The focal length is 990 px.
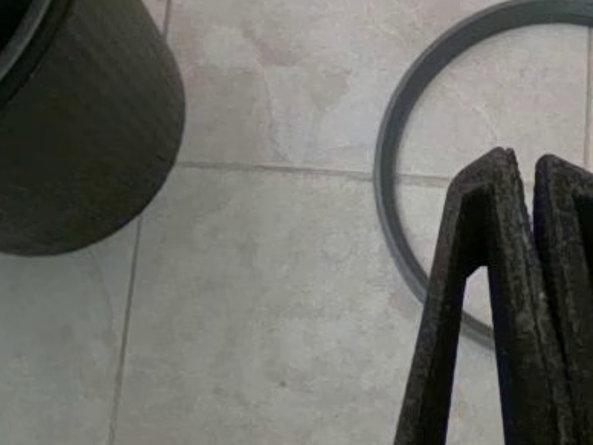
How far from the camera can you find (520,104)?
66.1 cm

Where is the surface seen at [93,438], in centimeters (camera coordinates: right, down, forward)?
(-13.0, 14.1, 67.0)

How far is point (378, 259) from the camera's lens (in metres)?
0.66

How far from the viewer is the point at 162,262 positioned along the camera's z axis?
0.69 metres

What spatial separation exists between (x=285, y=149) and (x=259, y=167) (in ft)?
0.07

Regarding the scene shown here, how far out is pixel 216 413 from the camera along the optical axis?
66.0cm

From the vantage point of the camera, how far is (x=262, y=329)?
0.67 m

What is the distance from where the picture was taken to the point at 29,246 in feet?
2.17

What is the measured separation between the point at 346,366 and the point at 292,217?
106 millimetres

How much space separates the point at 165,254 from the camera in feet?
2.25

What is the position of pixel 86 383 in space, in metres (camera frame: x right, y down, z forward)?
(-0.136, 0.106, 0.678)

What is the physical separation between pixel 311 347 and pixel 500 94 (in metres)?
0.21

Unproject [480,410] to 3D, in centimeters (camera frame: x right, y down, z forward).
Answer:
(11.9, 12.2, 62.9)

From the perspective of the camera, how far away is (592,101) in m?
0.65

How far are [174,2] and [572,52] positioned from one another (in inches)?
11.10

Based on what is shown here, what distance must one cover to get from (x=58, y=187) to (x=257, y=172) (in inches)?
6.09

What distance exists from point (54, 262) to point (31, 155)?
0.640 feet

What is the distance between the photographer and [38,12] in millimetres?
449
